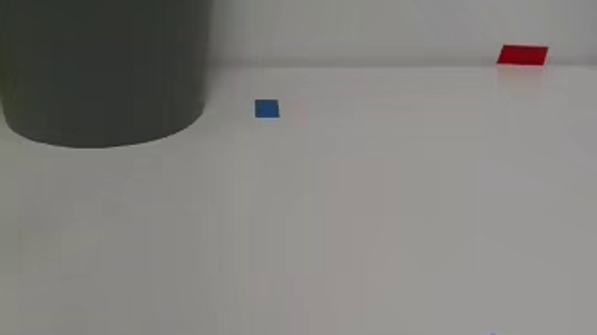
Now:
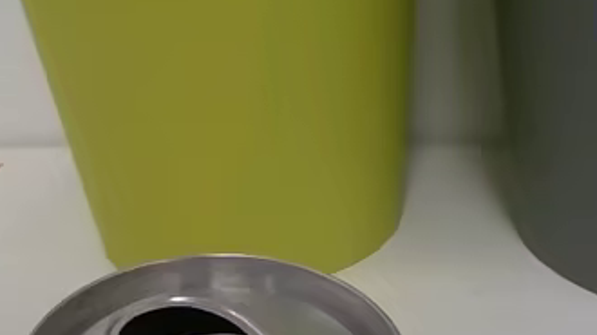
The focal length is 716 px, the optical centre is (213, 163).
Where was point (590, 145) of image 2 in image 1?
[4, 57]
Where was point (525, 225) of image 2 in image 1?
out of view
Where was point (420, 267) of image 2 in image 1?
out of view
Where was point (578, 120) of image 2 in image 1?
out of view
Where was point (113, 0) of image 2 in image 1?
out of view
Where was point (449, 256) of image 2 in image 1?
out of view
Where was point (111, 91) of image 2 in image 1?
out of view
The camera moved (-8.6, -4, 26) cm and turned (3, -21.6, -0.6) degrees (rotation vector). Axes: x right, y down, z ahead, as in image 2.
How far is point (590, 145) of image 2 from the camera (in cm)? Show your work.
Match in image 1: (4, 57)
Lens distortion: small
Corrected for the turn = (4, 57) rotated by (-3, 21.6, 0.6) degrees = (281, 98)
Shift in x = 281 - 590 = -309 px
Pixels from centre = 281 - 213 = 68 px
Depth = (focal length × move right - pixels from centre × move ahead) / shift = (716 × (-8.6) - 68 × 26) / (-309) = (-6157.6 - 1768) / (-309) = -7925.6 / (-309) = 25.6 cm
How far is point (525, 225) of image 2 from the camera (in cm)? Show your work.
Match in image 1: out of view, so can't triangulate
Depth ≈ 30.7 cm
